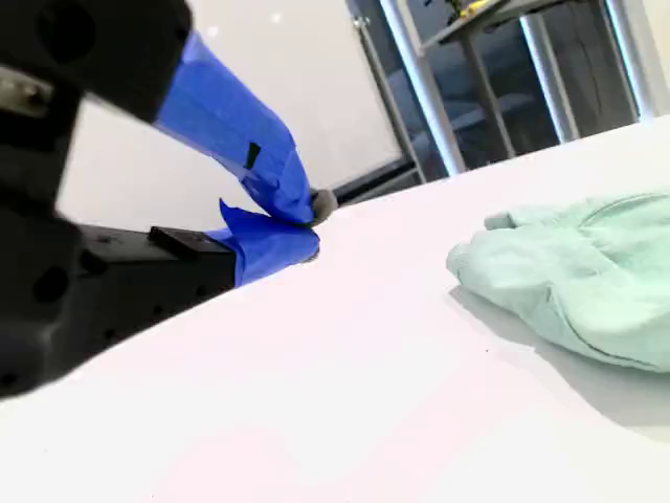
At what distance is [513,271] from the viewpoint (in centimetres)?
18.3

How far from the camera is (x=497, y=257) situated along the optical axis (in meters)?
0.196

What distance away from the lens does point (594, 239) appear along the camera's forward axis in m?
0.190

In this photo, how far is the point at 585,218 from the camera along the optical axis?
0.686ft

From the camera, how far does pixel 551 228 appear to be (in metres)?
0.209

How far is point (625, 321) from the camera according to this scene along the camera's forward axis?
12.9 centimetres
